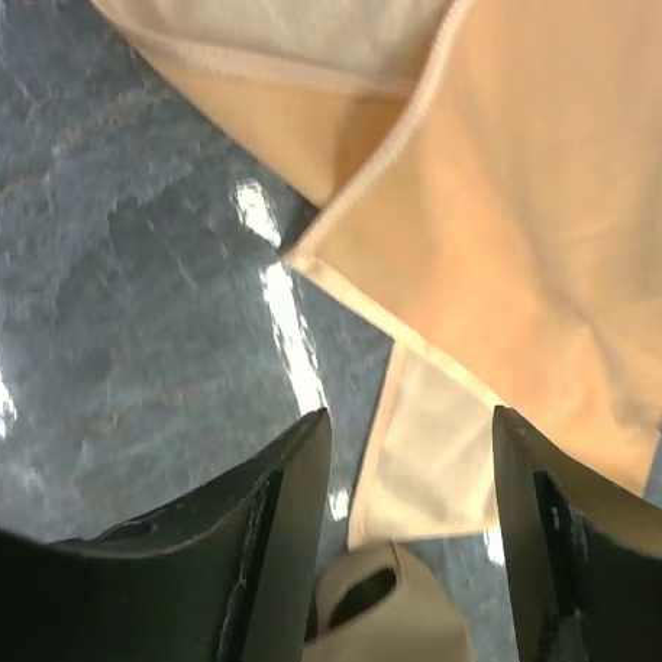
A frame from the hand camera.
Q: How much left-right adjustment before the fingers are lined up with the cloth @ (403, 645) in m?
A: left by 0.004 m
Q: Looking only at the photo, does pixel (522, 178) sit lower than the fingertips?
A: no
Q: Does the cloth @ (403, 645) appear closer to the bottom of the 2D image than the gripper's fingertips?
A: yes
